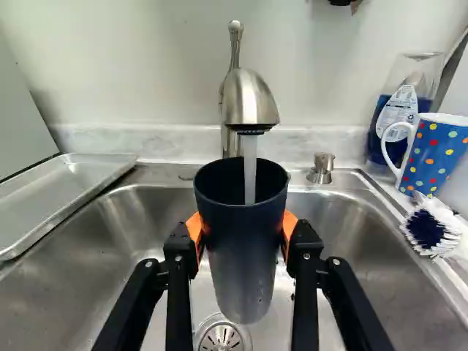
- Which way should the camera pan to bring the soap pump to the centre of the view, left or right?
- right
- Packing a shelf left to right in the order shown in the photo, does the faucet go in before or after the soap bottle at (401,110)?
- before
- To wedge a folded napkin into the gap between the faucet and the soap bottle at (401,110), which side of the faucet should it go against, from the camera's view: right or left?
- right
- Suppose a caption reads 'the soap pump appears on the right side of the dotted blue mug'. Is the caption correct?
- no
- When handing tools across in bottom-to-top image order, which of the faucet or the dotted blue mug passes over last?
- the faucet
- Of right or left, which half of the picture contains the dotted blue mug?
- right
